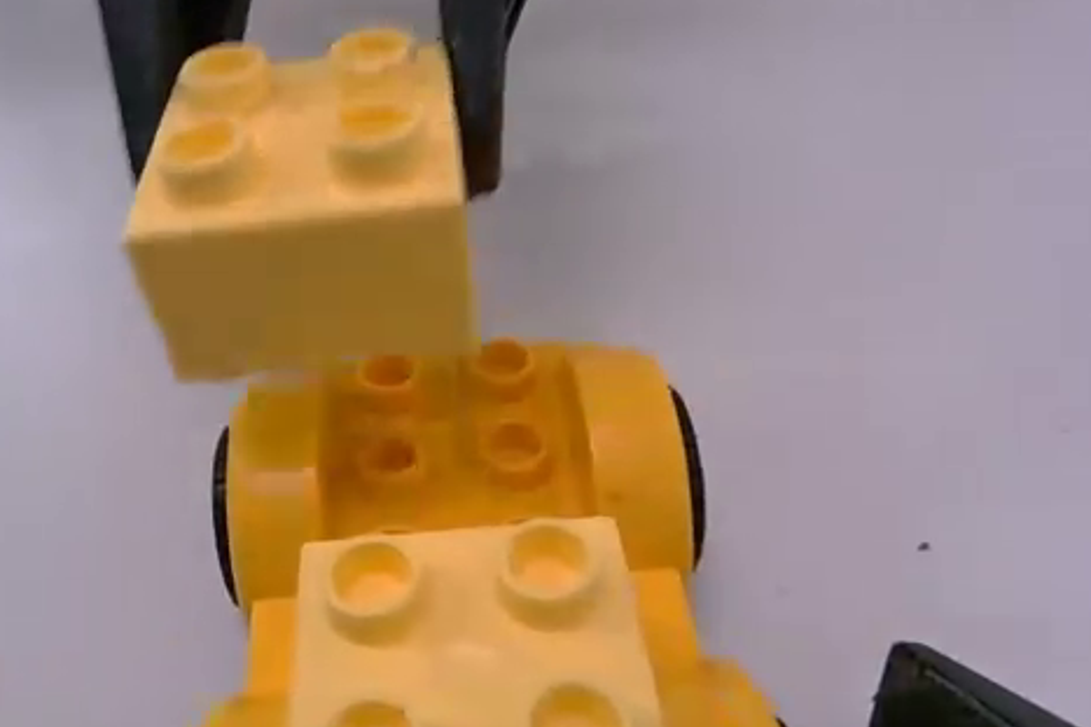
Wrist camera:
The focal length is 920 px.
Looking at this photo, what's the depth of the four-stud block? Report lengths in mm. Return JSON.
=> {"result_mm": 86}
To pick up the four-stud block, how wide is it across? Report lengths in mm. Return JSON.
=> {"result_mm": 32}
